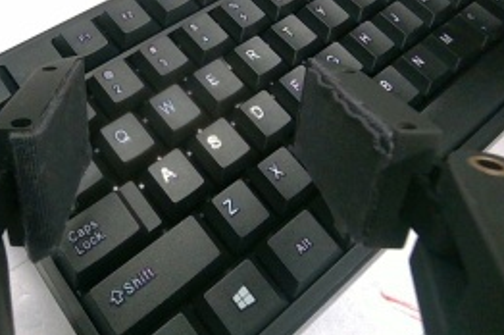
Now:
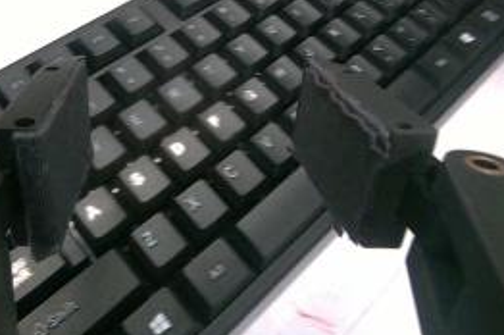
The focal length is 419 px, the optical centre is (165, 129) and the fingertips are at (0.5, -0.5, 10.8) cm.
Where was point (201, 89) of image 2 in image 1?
[240, 76]
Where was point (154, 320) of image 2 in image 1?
[238, 293]
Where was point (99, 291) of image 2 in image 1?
[176, 260]
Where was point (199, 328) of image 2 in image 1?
[283, 304]
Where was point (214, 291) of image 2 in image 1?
[301, 266]
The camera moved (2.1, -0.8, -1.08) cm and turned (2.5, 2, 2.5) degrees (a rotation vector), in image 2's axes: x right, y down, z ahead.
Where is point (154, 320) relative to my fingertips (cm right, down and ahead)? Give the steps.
In image 1: (238, 293)
Lens distortion: small
Corrected for the turn = (238, 293) rotated by (-2.5, -2, -2.5) degrees = (232, 310)
Parallax in x = 232 - 154 = 78 px
Pixels from centre = 232 - 165 = 67 px
Depth = (focal length * move right - pixels from centre * move ahead) / parallax = (419 * 2.1 - 67 * (-1.08)) / 78 = (879.9 - (-72.36)) / 78 = 952.26 / 78 = 12.2 cm
Right of the camera = (x - centre x) * depth / focal length = (154 - 165) * 12.2 / 419 = -0.3 cm
Down from the camera = (y - centre y) * depth / focal length = (320 - 129) * 12.2 / 419 = 5.6 cm
Offset = (right, down, depth) - fingertips = (-0.3, 5.6, 12.2) - (0.5, -0.5, 10.8) = (-0.8, 6.1, 1.4) cm
Is that point where the fingertips would close? no
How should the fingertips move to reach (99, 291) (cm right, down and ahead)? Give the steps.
In image 1: (176, 260)
Lens distortion: small
Corrected for the turn = (176, 260) rotated by (-2.5, -2, -2.5) degrees = (168, 280)
Parallax in x = 168 - 99 = 69 px
Pixels from centre = 168 - 165 = 3 px
Depth = (focal length * move right - pixels from centre * move ahead) / parallax = (419 * 2.1 - 3 * (-1.08)) / 69 = (879.9 - (-3.24)) / 69 = 883.14 / 69 = 12.8 cm
Right of the camera = (x - centre x) * depth / focal length = (99 - 165) * 12.8 / 419 = -2.0 cm
Down from the camera = (y - centre y) * depth / focal length = (291 - 129) * 12.8 / 419 = 4.9 cm
Offset = (right, down, depth) - fingertips = (-2.0, 4.9, 12.8) - (0.5, -0.5, 10.8) = (-2.5, 5.4, 2.0) cm
Is that point where the fingertips would close? no
